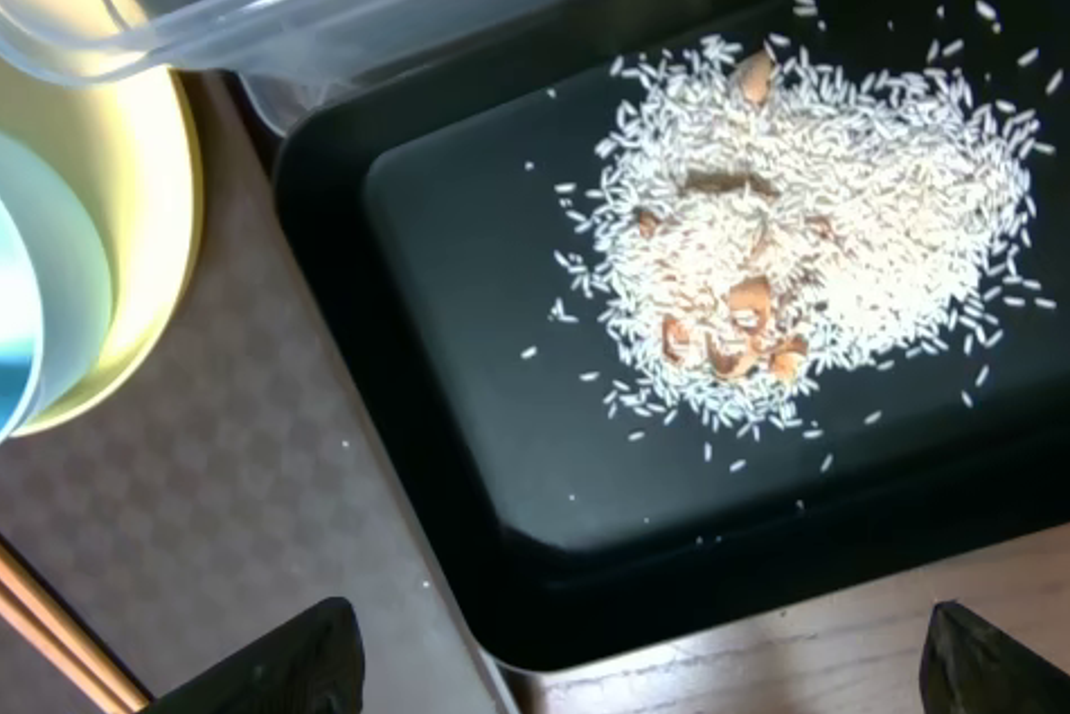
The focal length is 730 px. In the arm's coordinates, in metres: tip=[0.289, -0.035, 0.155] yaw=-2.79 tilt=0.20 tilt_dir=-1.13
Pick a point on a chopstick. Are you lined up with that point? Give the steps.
Chopstick: pixel (41, 618)
Where the gripper would land: (644, 391)
Error right in the picture ≈ -0.239 m
Error up in the picture ≈ -0.096 m
Picture right, in the arm's axes = (cos(yaw), sin(yaw)) = (cos(-2.79), sin(-2.79)) = (-0.939, -0.344)
Picture up, in the arm's axes = (-sin(yaw), cos(yaw)) = (0.344, -0.939)
Move = error right × picture right + error up × picture up = -0.239 × (-0.939, -0.344) + (-0.096) × (0.344, -0.939) = (0.191, 0.172) m
Goal = tip + move = (0.289, -0.035) + (0.191, 0.172) = (0.480, 0.137) m
Distance to move = √(0.191² + 0.172²) = 0.257 m
Lined up (within 0.02 m)? 0.257 ≥ 0.02, so no
